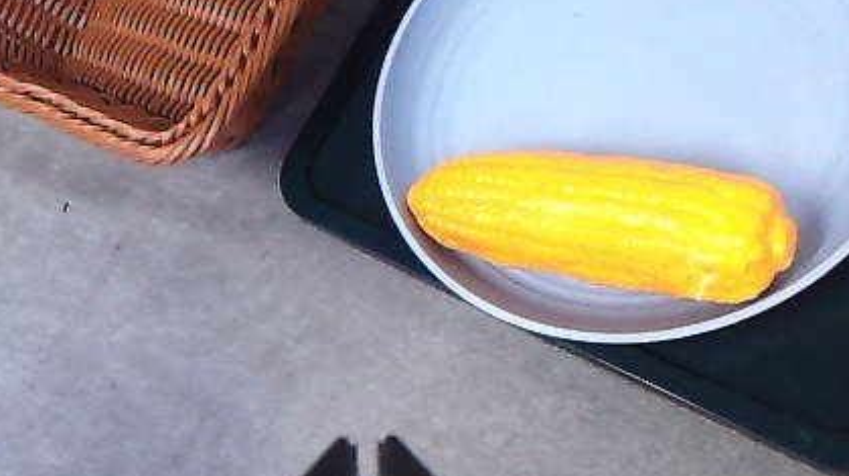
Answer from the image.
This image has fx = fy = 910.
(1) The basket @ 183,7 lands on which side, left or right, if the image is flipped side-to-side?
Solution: right
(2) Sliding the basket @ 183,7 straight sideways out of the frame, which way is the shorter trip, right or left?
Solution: left
